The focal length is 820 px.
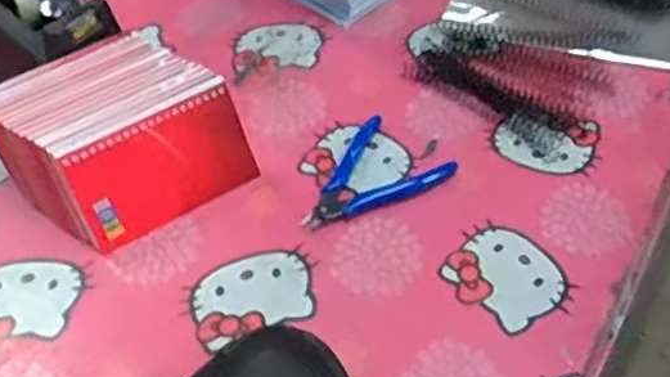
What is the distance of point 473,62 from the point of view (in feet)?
2.320

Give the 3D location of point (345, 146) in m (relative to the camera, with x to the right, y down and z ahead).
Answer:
(0.008, -0.034, 0.652)

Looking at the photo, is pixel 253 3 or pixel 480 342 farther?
pixel 253 3

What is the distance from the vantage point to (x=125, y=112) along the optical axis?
588 mm

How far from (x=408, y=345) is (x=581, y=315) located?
0.387ft

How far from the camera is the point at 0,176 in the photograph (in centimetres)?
64.4

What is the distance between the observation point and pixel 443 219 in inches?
23.45

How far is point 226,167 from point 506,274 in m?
0.222

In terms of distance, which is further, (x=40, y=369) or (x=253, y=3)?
(x=253, y=3)

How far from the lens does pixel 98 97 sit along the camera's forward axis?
600mm

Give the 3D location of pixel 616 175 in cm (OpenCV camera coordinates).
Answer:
(21.6, -1.0, 61.6)

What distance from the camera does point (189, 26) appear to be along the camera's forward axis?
78.4cm

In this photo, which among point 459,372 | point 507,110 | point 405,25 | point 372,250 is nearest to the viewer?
point 459,372

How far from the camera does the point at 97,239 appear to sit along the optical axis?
58.7 cm

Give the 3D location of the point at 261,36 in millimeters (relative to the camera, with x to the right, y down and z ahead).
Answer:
(-67, -140, 755)

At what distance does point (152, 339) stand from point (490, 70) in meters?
0.359

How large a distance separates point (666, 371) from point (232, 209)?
112.0 cm

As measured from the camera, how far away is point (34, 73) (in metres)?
0.613

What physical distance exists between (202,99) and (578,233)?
28.8cm

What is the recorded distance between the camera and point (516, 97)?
67.3 cm

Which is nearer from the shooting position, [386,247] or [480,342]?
[480,342]

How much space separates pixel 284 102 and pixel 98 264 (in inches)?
8.24

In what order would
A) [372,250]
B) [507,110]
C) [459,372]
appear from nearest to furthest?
[459,372] < [372,250] < [507,110]
